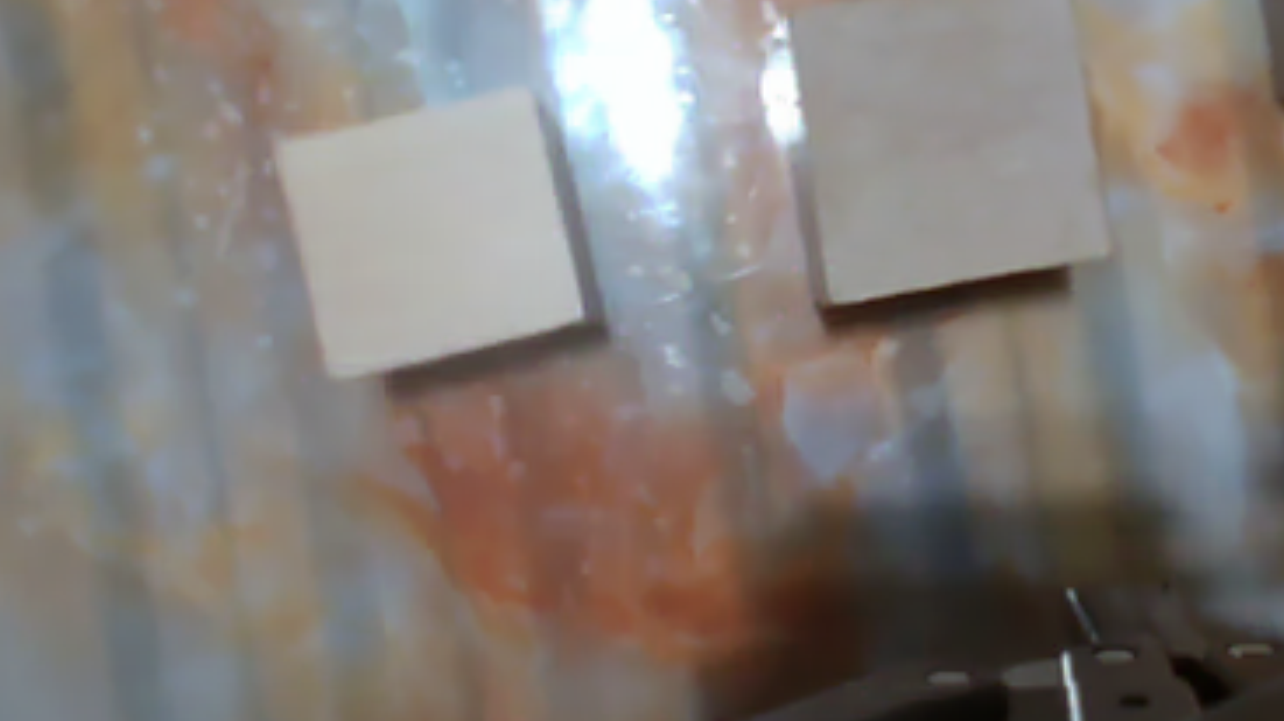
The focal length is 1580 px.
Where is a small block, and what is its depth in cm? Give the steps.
Location: (432, 211)
Opposite edges: (301, 264), (567, 201)
Size in the image = √((567 − 301)² + (264 − 201)²) = 273 px
Actual size ≈ 5.2 cm
Depth = focal length × actual size ÷ size in the image = 1580 × 5.2 ÷ 273 = 30.1 cm
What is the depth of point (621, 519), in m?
0.36
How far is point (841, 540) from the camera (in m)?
0.36
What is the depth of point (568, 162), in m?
0.35
